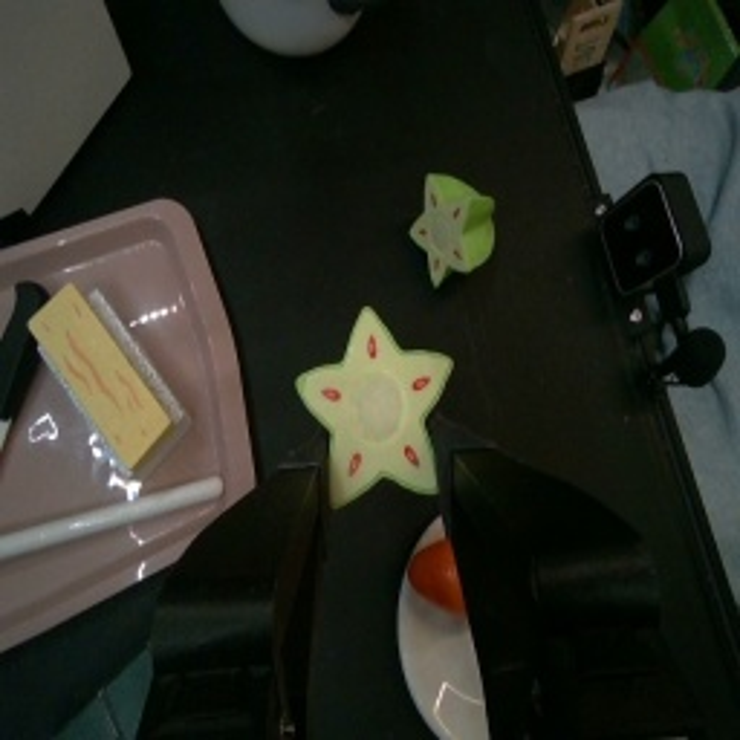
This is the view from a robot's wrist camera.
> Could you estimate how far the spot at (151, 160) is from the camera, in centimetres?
~27.7 centimetres
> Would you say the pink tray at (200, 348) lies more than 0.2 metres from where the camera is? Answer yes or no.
yes
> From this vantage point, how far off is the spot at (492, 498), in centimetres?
~9.2 centimetres
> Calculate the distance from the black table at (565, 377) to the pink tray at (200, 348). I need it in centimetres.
~22.3 centimetres
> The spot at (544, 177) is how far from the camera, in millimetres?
~313 millimetres
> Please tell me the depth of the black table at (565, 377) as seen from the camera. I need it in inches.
~11.2 inches
